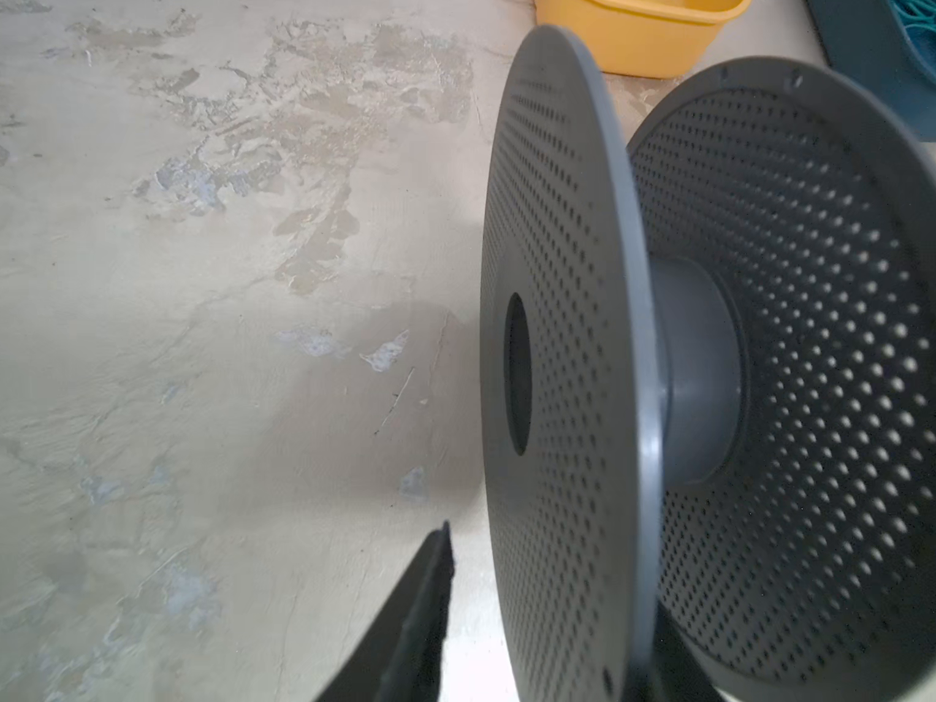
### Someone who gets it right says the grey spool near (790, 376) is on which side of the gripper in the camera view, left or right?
right

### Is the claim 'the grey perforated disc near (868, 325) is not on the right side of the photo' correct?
no

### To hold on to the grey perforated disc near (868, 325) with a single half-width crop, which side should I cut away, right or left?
left

